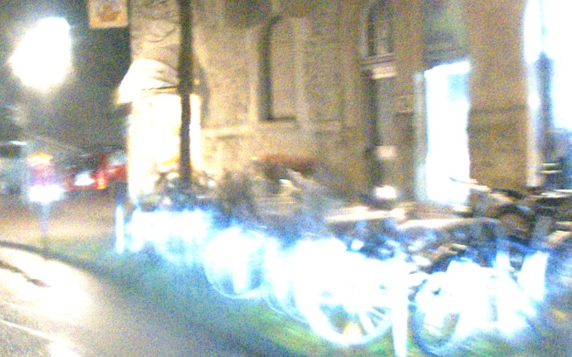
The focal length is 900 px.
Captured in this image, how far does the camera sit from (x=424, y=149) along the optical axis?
47.2 ft

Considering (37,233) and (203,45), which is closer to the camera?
(37,233)

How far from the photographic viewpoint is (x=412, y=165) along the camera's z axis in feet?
47.4

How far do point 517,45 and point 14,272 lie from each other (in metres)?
7.36

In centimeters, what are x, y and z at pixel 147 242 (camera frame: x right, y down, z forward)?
(-176, 77, 1125)

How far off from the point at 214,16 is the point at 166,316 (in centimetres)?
1144

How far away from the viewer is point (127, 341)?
7362 millimetres

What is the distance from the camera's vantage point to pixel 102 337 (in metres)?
7.52

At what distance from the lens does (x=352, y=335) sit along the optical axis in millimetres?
6568

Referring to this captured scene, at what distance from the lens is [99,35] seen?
21295mm

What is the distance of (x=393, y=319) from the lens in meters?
6.68

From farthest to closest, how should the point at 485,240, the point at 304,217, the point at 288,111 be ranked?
the point at 288,111, the point at 304,217, the point at 485,240

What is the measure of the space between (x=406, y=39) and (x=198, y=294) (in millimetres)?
6880

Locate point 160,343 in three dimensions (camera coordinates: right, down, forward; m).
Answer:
(-1.03, 1.30, 7.38)

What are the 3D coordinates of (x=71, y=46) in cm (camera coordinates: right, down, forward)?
(-1389, -815, 5710)

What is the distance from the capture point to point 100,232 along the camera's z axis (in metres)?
15.3

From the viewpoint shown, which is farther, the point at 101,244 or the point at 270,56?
the point at 270,56

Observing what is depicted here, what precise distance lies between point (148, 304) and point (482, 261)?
13.5 ft

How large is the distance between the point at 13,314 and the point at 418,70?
8.09 meters

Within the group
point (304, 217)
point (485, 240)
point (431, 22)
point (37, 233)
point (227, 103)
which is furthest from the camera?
point (227, 103)

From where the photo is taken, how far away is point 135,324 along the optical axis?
805cm

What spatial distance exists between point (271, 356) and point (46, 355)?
1.77 metres

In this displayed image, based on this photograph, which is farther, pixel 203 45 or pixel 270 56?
pixel 203 45
